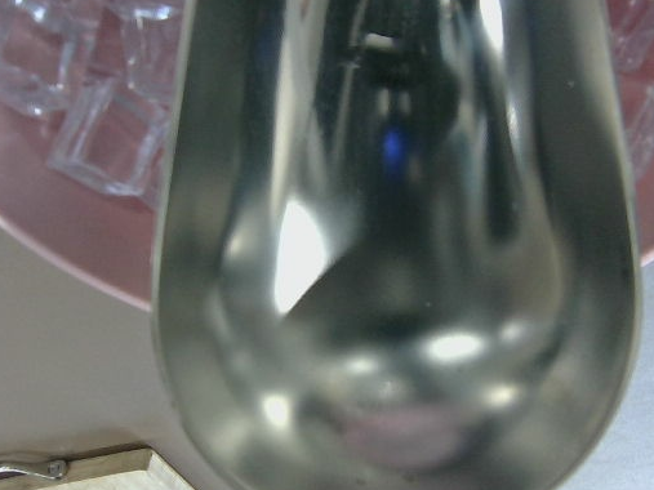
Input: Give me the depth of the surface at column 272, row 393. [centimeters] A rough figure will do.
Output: 13 centimeters
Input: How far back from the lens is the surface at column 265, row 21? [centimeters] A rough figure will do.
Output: 13 centimeters
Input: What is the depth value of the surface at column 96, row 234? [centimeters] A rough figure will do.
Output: 16 centimeters
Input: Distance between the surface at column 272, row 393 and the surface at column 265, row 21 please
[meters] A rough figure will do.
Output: 0.08 meters
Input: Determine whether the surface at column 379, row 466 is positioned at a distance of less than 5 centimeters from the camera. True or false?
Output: false
